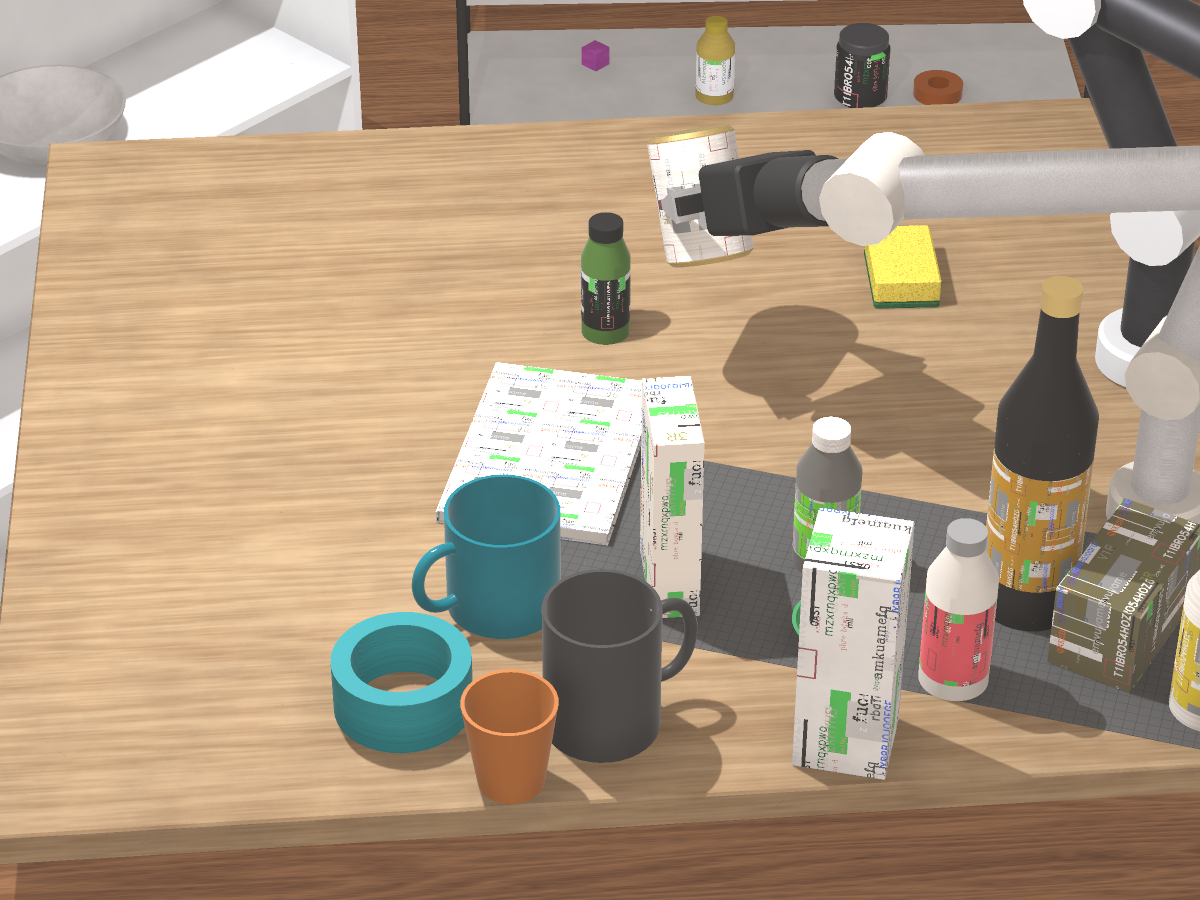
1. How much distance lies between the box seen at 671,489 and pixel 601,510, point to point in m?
about 0.2 meters
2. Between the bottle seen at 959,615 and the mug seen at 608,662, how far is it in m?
about 0.3 meters
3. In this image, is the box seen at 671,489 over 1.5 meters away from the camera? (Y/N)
Y
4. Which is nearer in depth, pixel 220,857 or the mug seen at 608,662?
the mug seen at 608,662
